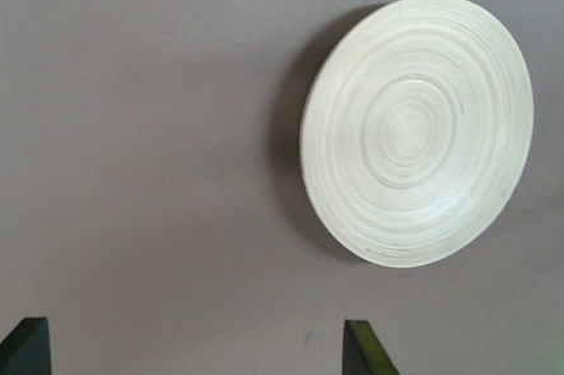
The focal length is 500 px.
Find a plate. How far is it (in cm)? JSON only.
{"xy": [416, 129], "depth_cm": 56.8}
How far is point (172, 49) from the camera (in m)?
0.481
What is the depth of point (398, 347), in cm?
64.8
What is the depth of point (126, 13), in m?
0.462
